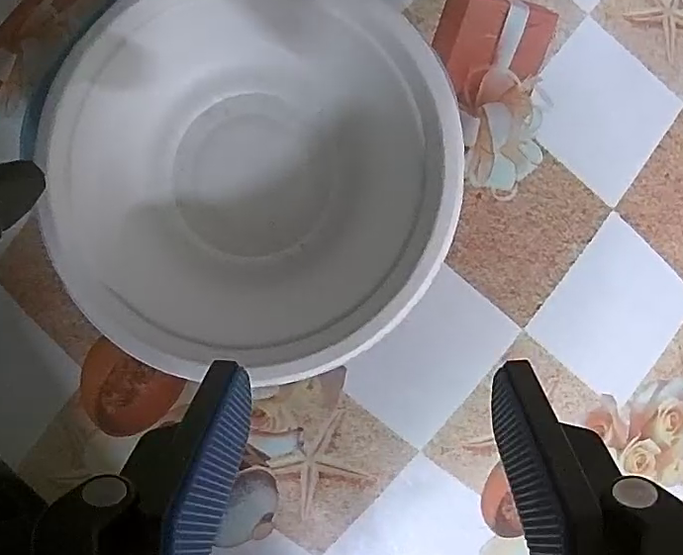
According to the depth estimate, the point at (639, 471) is 24.9 cm from the camera.
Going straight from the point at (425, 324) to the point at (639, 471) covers 12.6 cm.
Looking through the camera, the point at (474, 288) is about 24.4 cm away.
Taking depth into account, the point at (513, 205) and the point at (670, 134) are 8.7 cm apart.
